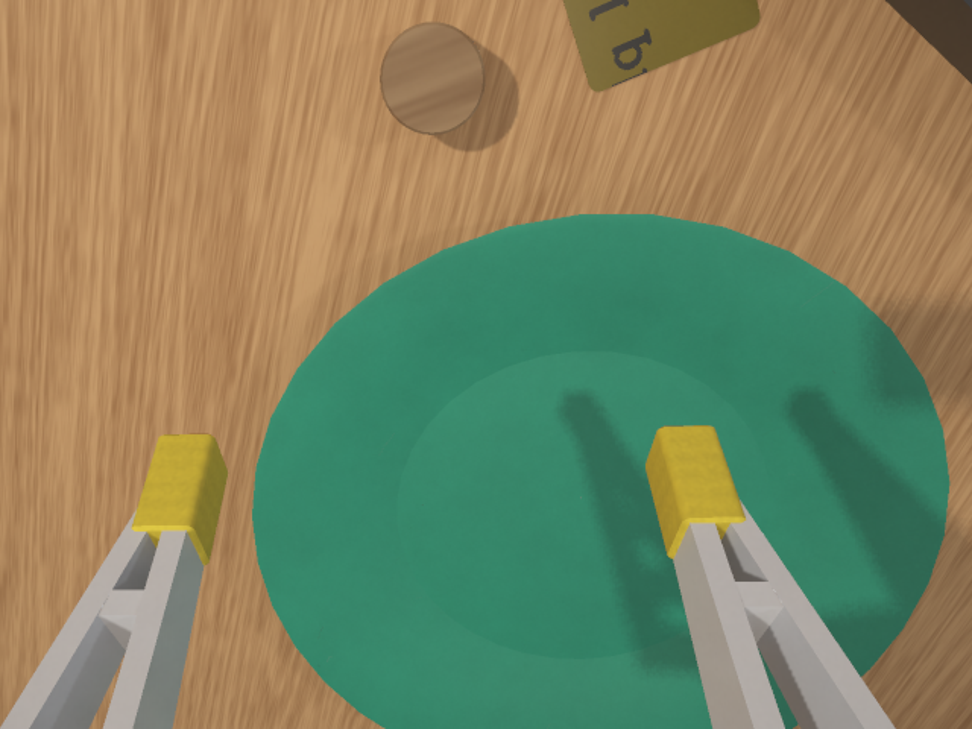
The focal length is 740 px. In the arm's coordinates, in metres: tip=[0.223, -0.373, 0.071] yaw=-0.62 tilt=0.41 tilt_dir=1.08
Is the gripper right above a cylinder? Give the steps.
Cylinder: pixel (432, 78)
Going straight down, the gripper lands at: (457, 215)
Error right in the picture ≈ -0.007 m
Error up in the picture ≈ 0.046 m
Picture right, in the arm's axes = (cos(yaw), sin(yaw)) = (cos(-0.62), sin(-0.62)) = (0.814, -0.581)
Picture up, in the arm's axes = (-sin(yaw), cos(yaw)) = (0.581, 0.814)
Move = error right · picture right + error up · picture up = -0.007 · (0.814, -0.581) + 0.046 · (0.581, 0.814) = (0.021, 0.042) m
Target = tip + move = (0.223, -0.373) + (0.021, 0.042) = (0.244, -0.331) m
Length of the move = √(0.021² + 0.042²) = 0.047 m
Lined up (within 0.02 m)? 0.047 ≥ 0.02, so no
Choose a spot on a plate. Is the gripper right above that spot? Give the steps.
Plate: pixel (527, 486)
Going straight down, the gripper lands at: (457, 215)
Error right in the picture ≈ 0.027 m
Error up in the picture ≈ -0.108 m
Picture right, in the arm's axes = (cos(yaw), sin(yaw)) = (cos(-0.62), sin(-0.62)) = (0.814, -0.581)
Picture up, in the arm's axes = (-sin(yaw), cos(yaw)) = (0.581, 0.814)
Move = error right · picture right + error up · picture up = 0.027 · (0.814, -0.581) + (-0.108) · (0.581, 0.814) = (-0.041, -0.104) m
Target = tip + move = (0.223, -0.373) + (-0.041, -0.104) = (0.182, -0.477) m
Length of the move = √((-0.041)² + (-0.104)²) = 0.112 m
Lined up (within 0.02 m)? 0.112 ≥ 0.02, so no
